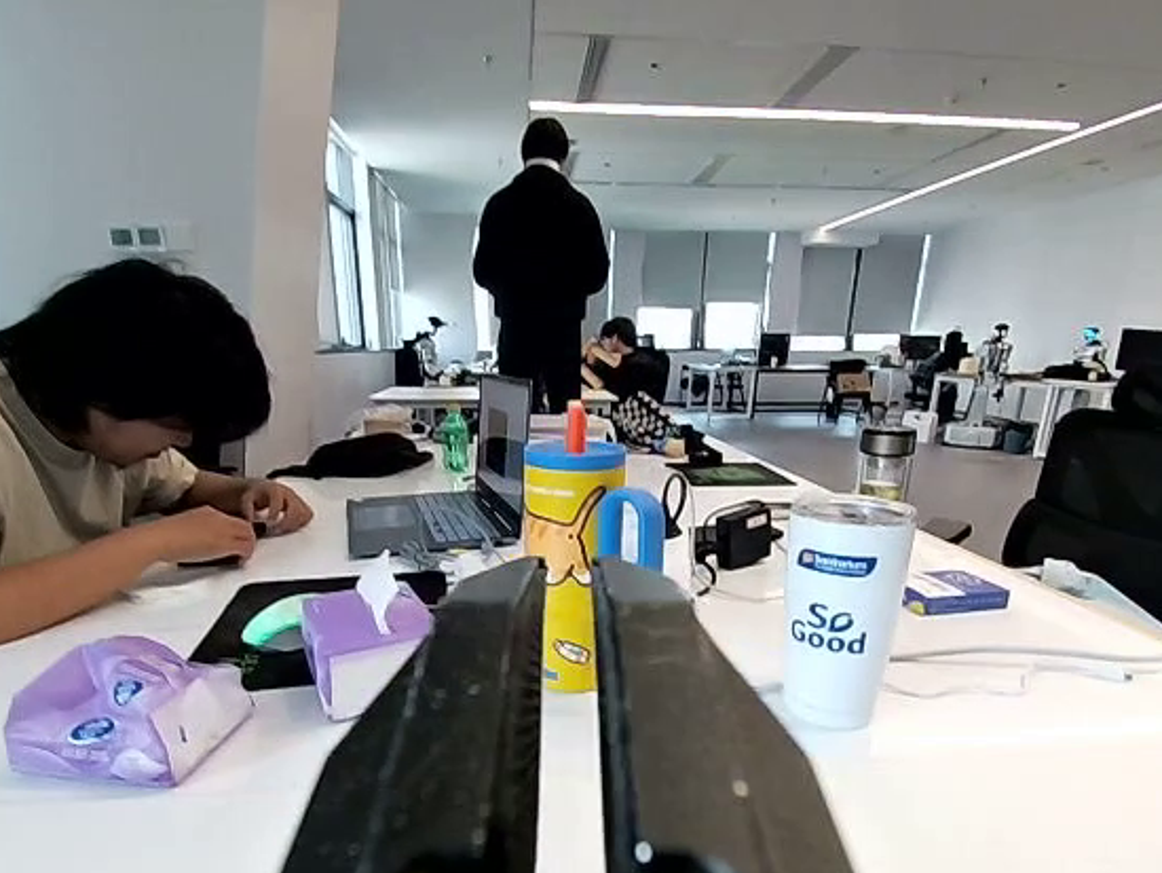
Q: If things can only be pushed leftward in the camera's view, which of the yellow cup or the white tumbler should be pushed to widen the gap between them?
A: the yellow cup
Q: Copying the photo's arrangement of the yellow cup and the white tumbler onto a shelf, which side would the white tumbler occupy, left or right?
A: right
